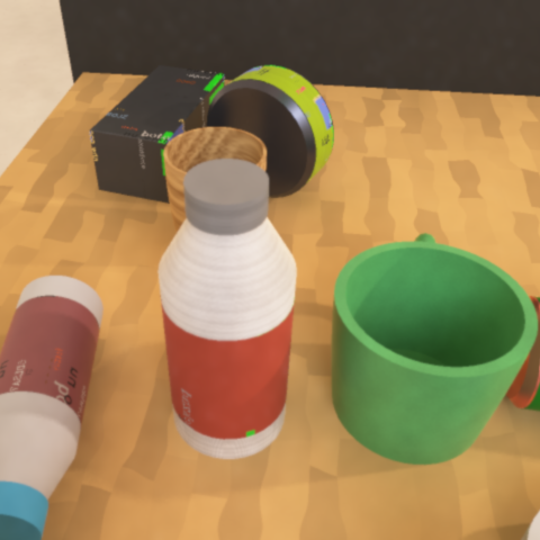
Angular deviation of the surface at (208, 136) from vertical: 0 deg
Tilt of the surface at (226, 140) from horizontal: 90 deg
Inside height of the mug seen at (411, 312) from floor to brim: 6.4 cm
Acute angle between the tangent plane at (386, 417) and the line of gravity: 5 deg
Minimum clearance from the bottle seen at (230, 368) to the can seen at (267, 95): 14.4 cm
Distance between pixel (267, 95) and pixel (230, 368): 21.0 cm
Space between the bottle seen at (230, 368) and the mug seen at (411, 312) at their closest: 1.8 cm
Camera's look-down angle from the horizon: 40 deg
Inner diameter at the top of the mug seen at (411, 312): 7.3 cm
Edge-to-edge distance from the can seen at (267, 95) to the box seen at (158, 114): 1.3 cm
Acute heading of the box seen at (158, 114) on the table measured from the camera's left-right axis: 74 deg
